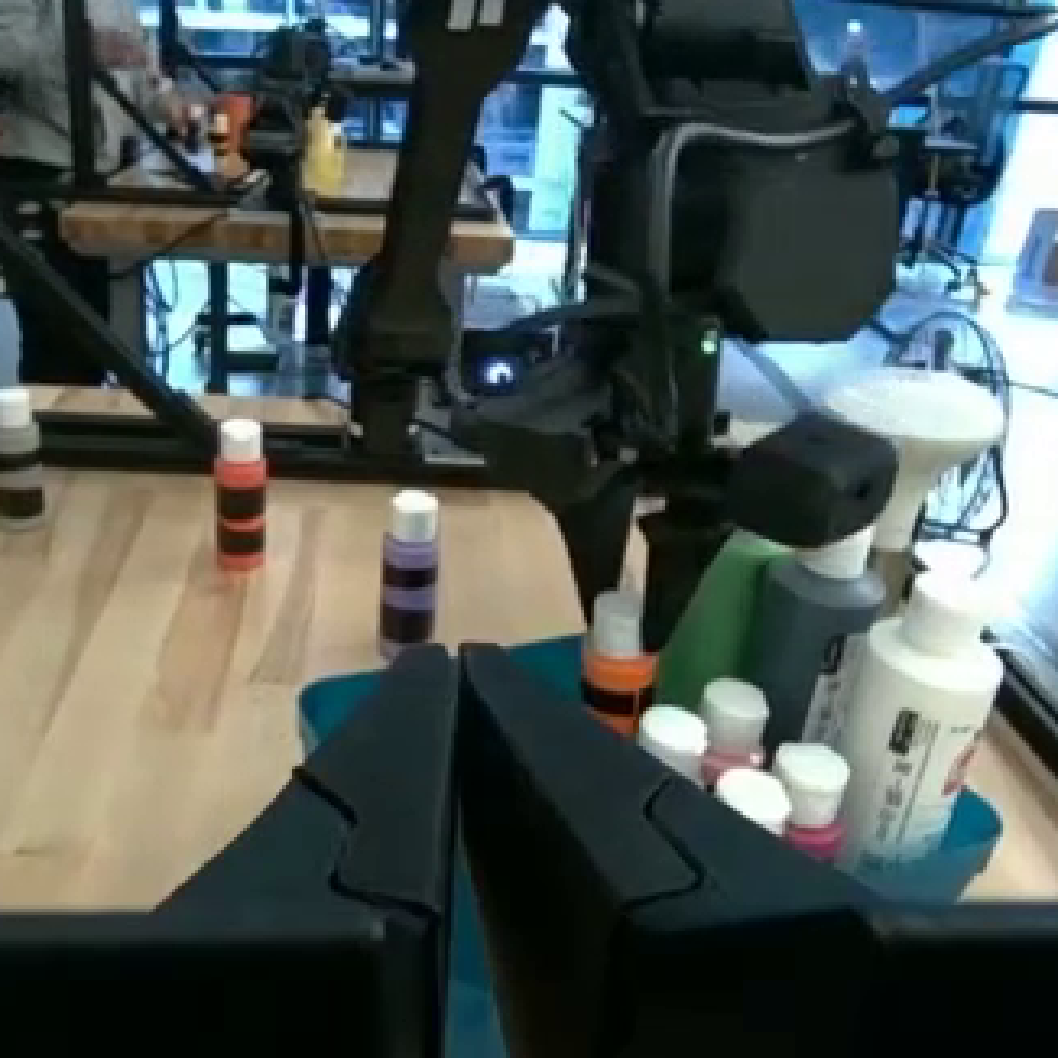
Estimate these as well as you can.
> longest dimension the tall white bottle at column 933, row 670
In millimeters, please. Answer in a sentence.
The span of the tall white bottle at column 933, row 670 along its longest direction is 116 millimetres.
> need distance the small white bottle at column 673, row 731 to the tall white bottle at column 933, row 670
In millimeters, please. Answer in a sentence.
The small white bottle at column 673, row 731 and the tall white bottle at column 933, row 670 are 98 millimetres apart.
